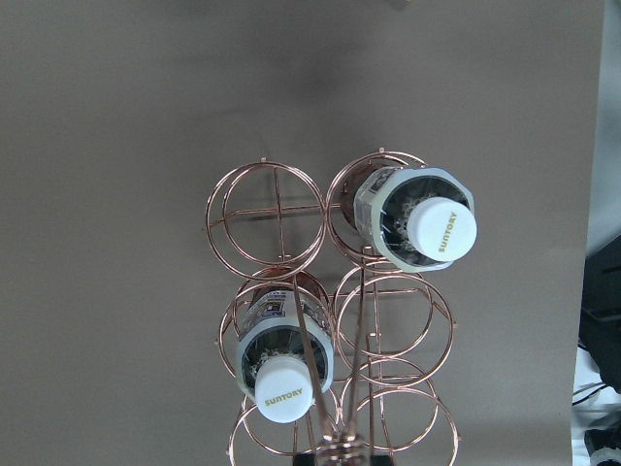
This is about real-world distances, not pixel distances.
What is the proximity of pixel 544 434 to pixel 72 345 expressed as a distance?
1.710 ft

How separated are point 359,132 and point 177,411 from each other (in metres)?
0.356

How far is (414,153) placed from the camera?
432 mm

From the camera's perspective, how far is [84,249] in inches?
18.19

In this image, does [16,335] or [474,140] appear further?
[16,335]

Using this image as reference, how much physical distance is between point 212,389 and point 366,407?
168 millimetres

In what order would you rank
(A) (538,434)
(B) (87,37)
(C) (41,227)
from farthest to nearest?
(A) (538,434)
(C) (41,227)
(B) (87,37)

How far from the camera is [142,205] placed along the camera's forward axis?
1.480ft

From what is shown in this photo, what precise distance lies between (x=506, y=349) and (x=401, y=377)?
113 mm

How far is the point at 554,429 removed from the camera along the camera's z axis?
489 millimetres

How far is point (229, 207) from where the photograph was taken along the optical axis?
0.449m

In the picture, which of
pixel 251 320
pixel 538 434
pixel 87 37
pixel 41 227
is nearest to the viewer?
pixel 251 320

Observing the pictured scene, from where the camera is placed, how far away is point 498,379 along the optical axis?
0.479 m

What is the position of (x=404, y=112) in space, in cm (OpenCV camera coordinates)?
(8.8, -11.6, 42.5)

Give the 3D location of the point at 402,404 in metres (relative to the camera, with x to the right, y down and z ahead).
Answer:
(0.099, 0.182, 0.488)

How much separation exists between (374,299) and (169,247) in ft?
0.709

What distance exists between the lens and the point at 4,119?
17.20 inches

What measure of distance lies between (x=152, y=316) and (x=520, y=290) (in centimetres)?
38.0

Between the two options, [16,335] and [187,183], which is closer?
[187,183]

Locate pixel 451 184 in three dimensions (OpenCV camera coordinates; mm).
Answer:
(90, -32, 288)

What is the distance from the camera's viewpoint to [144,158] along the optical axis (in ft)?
1.448

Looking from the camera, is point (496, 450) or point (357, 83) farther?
point (496, 450)

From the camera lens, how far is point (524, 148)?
1.405 ft
